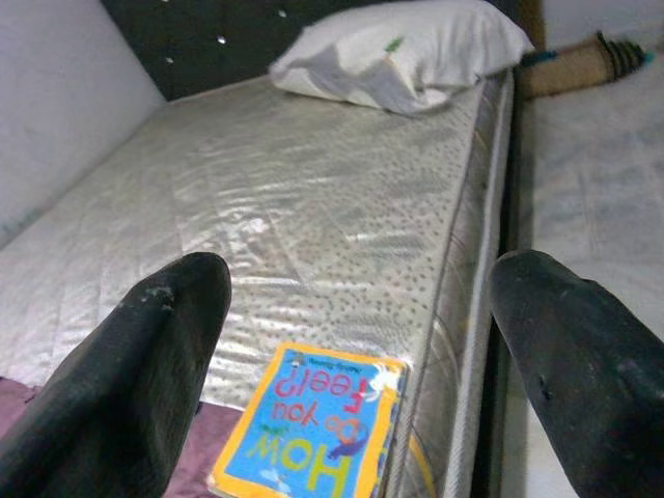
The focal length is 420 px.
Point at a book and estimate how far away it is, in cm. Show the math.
Position in the image: (312, 435)
Edge pixels: (241, 417), (391, 440)
Size in pixels = sqrt((391 - 241)**2 + (440 - 417)**2) = 152 px
Real size ~ 16.7 cm
Distance from the camera = focal length * real size / size in pixels = 420 * 16.7 / 152 = 46.1 cm
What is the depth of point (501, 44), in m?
0.91
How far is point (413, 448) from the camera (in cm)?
41.8
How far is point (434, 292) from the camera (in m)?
0.54
